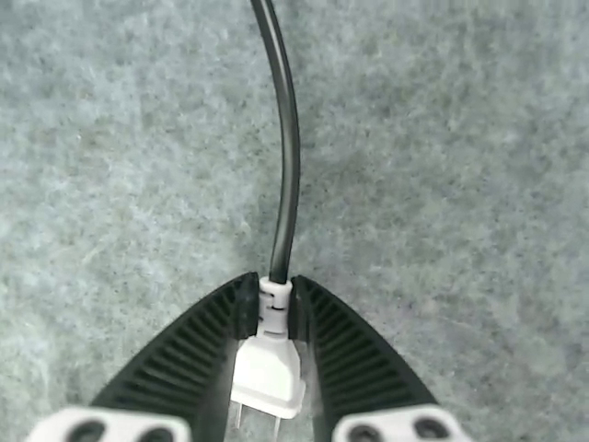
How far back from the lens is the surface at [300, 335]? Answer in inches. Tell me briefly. Roughly 4.3 inches from the viewpoint.
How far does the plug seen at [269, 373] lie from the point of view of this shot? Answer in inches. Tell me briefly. Approximately 4.8 inches.
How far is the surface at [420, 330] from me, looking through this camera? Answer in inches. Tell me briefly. Approximately 5.1 inches.
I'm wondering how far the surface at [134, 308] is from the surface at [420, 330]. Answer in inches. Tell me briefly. ~3.5 inches
